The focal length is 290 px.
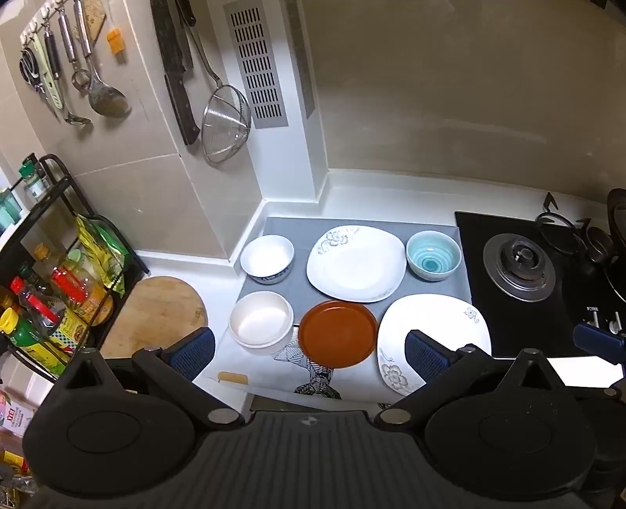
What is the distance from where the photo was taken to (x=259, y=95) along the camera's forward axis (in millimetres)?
533

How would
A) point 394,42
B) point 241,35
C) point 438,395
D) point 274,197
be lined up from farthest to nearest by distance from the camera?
point 274,197 > point 394,42 > point 241,35 > point 438,395

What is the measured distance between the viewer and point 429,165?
714 millimetres

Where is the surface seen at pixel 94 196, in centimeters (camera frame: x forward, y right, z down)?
(55.0, -51.4, -15.8)

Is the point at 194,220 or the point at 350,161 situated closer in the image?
the point at 194,220

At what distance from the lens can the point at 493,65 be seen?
1.486ft

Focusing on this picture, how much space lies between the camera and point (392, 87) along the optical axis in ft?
1.898

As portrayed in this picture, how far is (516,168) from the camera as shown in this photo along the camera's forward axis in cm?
62.8

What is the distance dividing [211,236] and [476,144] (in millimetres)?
679

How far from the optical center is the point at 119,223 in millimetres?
617

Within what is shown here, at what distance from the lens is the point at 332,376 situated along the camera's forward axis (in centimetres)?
47.2

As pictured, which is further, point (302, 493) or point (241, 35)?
point (241, 35)

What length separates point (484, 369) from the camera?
0.251 feet

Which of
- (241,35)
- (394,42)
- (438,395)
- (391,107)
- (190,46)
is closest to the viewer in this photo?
(438,395)

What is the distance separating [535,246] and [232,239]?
71.0 centimetres

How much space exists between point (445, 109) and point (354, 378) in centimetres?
62.7

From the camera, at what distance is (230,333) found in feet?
1.744

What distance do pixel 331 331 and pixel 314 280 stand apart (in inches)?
4.36

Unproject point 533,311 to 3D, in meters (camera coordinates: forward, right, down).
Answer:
(0.481, 0.474, 0.104)

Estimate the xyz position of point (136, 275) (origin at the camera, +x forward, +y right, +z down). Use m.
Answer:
(0.680, -0.458, 0.036)

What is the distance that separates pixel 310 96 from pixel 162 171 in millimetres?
372

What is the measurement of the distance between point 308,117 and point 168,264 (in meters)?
0.494

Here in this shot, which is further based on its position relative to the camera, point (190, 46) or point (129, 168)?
point (129, 168)
